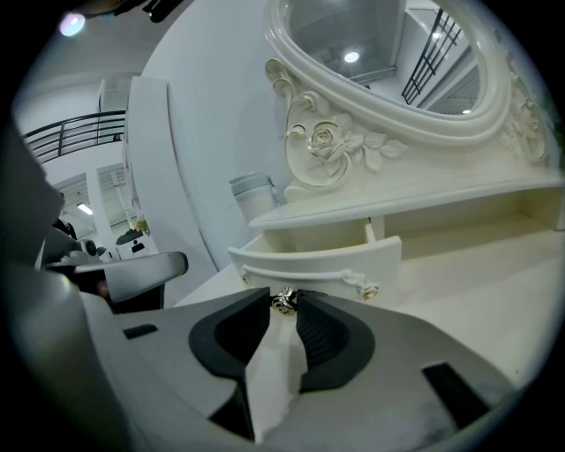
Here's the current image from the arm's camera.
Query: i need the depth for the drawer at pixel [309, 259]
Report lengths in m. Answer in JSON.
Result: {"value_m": 0.101}
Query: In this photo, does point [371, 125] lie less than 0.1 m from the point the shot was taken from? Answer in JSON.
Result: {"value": false}
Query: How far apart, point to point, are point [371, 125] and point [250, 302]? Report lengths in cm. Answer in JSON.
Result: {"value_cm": 28.8}
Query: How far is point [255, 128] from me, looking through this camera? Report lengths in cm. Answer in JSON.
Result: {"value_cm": 32.6}
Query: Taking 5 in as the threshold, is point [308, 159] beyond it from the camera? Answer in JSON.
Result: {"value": true}
